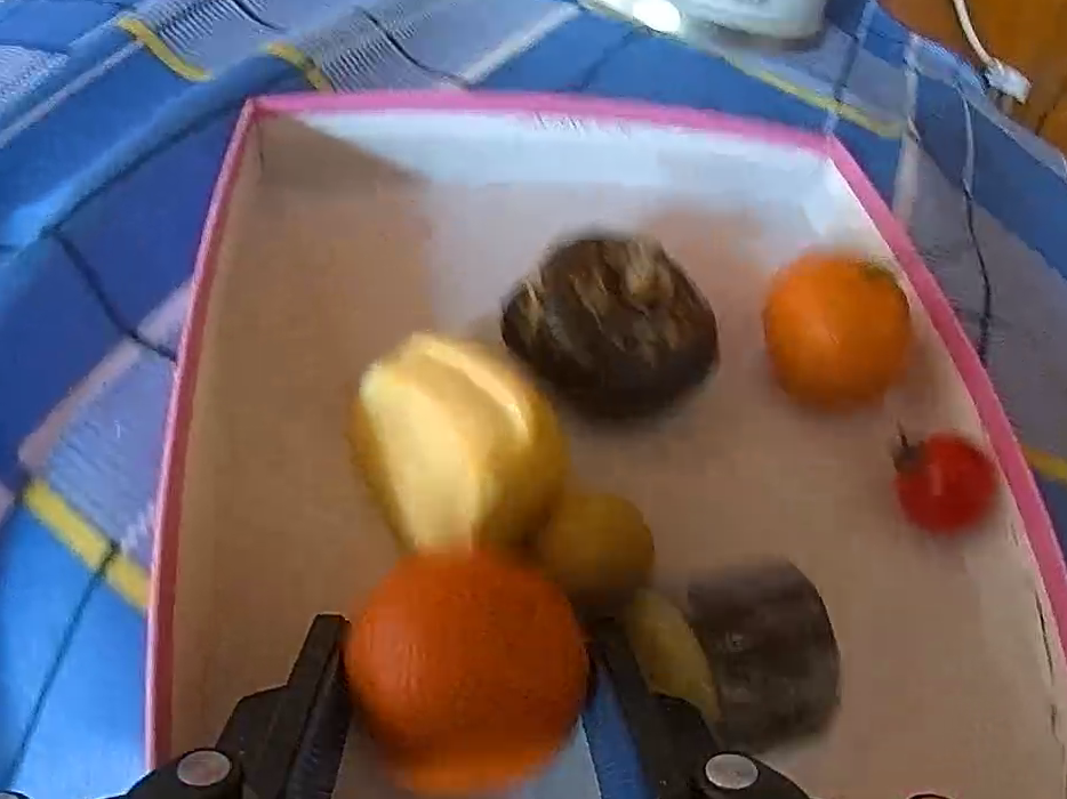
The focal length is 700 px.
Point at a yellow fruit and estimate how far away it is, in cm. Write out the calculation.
Location: (592, 549)
Edges: (556, 507), (639, 586)
Size in the image = √((639 - 556)² + (586 - 507)²) = 115 px
Real size ≈ 2.0 cm
Distance from the camera = focal length · real size / size in the image = 700 · 2.0 / 115 = 12.2 cm
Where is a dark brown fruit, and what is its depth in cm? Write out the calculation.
Location: (611, 322)
Edges: (544, 258), (685, 392)
Size in the image = √((685 - 544)² + (392 - 258)²) = 195 px
Real size ≈ 4.3 cm
Distance from the camera = focal length · real size / size in the image = 700 · 4.3 / 195 = 15.4 cm
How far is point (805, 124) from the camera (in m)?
0.25
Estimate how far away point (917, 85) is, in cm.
31.1
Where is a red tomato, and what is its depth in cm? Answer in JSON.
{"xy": [940, 476], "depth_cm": 13.9}
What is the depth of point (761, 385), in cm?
17.0
